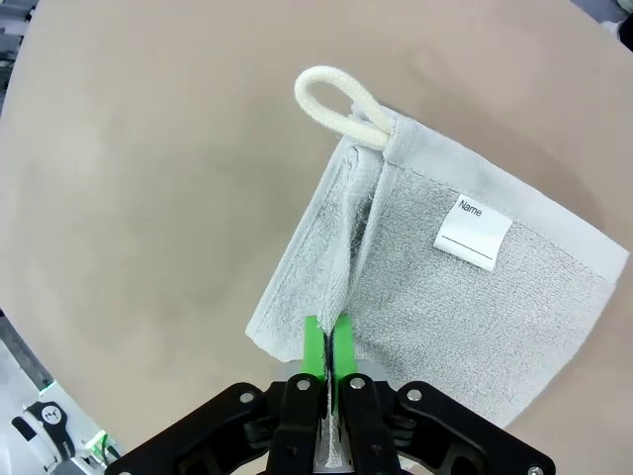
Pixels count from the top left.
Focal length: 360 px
Prompt: At what distance from the camera does the point at (100, 199) appear?
Response: That's 10.5 in.

Prompt: So how far away from us is the point at (37, 105) in this picture?
Response: The camera is 10.9 in from the point at (37, 105).

Prompt: From where this photo was taken, how far away is the point at (37, 172)?
Response: I'd say 11.5 in.

Prompt: i need the depth for the point at (268, 55)
Response: Somewhere near 7.9 in.

Prompt: Is the point at (135, 402) more than 5 in from where the picture was taken?
Response: Yes.

Prompt: How far back from the lens is the point at (475, 326)?
Response: Approximately 7.4 in.

Prompt: Give me the range from the camera to the point at (426, 231).
Response: Approximately 7.4 in.

